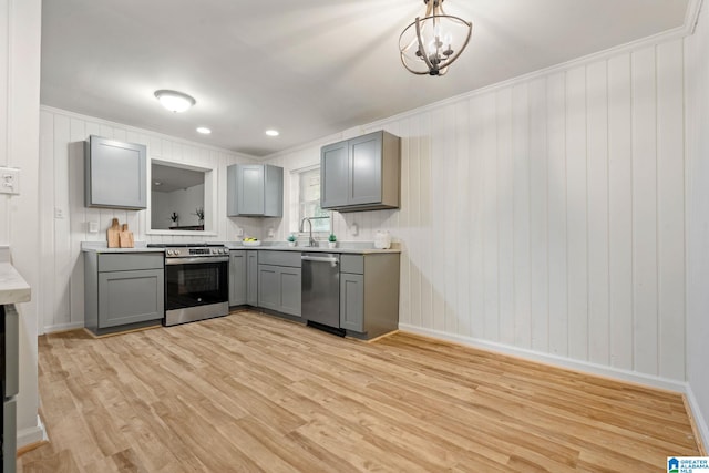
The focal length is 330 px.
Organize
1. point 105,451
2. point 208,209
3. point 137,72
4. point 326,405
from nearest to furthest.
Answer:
point 105,451, point 326,405, point 137,72, point 208,209

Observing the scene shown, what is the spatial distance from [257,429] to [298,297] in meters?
2.15

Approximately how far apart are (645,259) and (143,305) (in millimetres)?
4493

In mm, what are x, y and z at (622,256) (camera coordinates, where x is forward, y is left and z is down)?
(2305, -1895, 141)

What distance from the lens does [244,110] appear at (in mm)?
3502

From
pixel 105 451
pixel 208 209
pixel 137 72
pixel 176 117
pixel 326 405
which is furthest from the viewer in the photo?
pixel 208 209

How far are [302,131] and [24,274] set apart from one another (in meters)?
3.19

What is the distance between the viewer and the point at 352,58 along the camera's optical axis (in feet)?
8.20

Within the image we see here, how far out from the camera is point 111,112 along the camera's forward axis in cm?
356

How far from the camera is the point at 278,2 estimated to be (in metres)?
1.94

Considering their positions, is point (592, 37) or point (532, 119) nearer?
point (592, 37)

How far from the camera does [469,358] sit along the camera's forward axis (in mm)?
2750

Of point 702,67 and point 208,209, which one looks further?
point 208,209

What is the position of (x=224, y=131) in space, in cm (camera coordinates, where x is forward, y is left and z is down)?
(417, 167, -135)

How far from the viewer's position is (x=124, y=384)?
85.8 inches

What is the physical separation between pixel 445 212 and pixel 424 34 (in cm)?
158

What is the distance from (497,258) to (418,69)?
5.71 ft

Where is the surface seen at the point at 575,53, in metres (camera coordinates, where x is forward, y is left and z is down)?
(2.43, -1.65, -1.37)

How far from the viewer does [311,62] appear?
2.57 metres

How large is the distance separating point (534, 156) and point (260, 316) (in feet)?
11.7

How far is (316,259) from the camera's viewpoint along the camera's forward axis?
141 inches

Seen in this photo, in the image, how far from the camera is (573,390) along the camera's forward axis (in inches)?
84.9

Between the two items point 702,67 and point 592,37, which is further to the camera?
point 592,37
